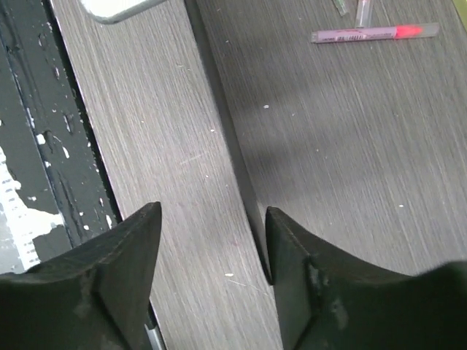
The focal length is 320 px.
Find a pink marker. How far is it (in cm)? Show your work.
Pixel: (412, 30)
Opposite edges: (311, 38), (439, 29)
Size in pixels = √((439 - 311)² + (38 - 29)²) = 128 px
Physical size ≈ 12.3 cm
Depth = focal length · physical size / size in pixels = 320 · 12.3 / 128 = 30.8 cm
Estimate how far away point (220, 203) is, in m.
0.344
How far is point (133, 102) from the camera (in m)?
0.348
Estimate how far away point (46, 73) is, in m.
0.357
